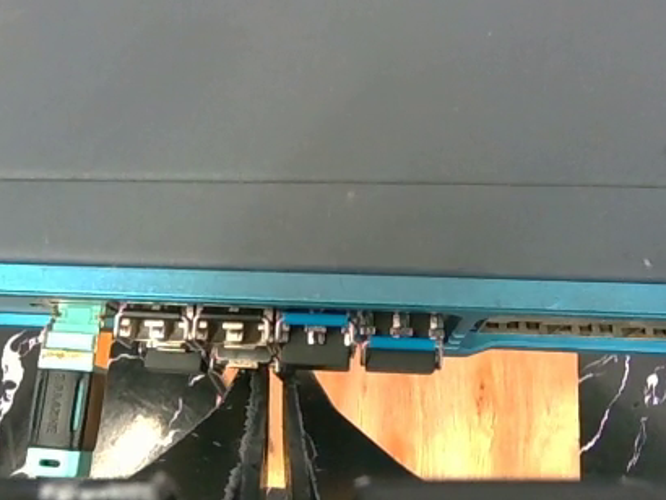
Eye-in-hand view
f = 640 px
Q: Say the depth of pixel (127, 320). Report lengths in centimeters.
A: About 11.0cm.
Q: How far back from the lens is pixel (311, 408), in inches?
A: About 4.2in.
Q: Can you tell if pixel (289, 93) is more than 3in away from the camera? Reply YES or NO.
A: YES.
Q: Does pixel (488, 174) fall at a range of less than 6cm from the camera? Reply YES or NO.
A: NO.
